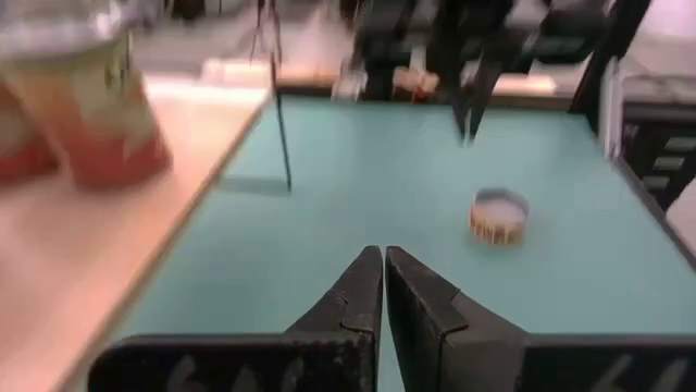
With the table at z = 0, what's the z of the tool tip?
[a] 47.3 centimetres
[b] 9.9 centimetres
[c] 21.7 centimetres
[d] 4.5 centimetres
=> c
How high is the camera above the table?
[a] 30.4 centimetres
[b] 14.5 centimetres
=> a
